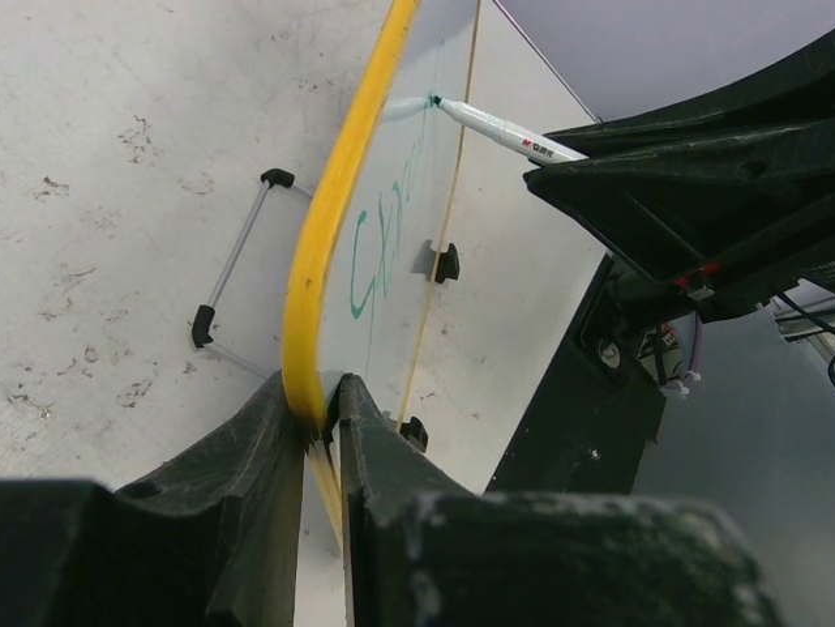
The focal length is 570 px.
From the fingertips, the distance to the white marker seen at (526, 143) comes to 6in.
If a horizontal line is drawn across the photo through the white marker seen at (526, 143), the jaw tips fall below it.
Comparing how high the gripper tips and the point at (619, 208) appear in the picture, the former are lower.
